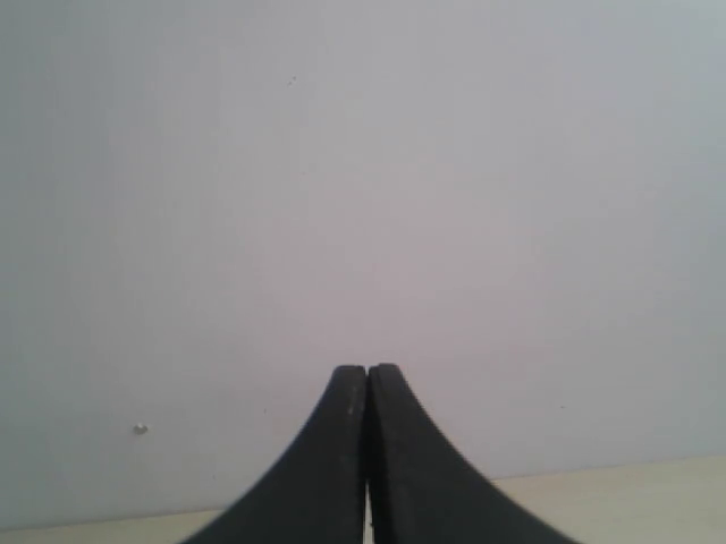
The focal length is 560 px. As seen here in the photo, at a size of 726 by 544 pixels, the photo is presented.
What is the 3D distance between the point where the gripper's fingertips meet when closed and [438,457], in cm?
4.0

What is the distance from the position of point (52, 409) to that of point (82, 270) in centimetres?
19.2

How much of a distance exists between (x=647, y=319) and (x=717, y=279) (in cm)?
8.3

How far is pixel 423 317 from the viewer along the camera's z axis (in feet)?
2.122

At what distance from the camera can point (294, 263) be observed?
0.642 metres

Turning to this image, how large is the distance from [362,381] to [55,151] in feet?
2.101

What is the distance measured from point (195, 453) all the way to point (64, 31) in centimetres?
51.4

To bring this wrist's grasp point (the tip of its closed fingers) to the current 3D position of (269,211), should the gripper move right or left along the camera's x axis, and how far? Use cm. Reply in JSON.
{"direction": "left", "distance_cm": 10.5}

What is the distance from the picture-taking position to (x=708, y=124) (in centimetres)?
57.6

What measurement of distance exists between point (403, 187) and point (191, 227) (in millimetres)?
246

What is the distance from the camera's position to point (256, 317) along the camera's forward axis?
0.661 metres

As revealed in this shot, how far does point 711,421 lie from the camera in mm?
649

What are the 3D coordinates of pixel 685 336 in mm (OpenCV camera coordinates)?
(362, 94, 630)

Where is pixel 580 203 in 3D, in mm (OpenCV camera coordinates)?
(235, -52, 604)

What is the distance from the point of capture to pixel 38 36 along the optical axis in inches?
23.73

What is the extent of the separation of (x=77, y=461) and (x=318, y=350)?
352mm

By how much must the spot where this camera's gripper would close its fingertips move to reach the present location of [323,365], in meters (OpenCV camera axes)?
(-0.047, 0.103, 0.550)

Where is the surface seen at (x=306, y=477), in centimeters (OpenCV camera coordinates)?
(-0.7, 3.0, 7.6)

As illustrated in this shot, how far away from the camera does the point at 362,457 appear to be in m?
0.092

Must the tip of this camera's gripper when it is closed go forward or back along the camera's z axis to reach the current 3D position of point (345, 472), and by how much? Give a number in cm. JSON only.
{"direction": "back", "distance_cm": 4.3}

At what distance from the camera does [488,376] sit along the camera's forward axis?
2.158ft

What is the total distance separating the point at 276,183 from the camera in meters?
0.621
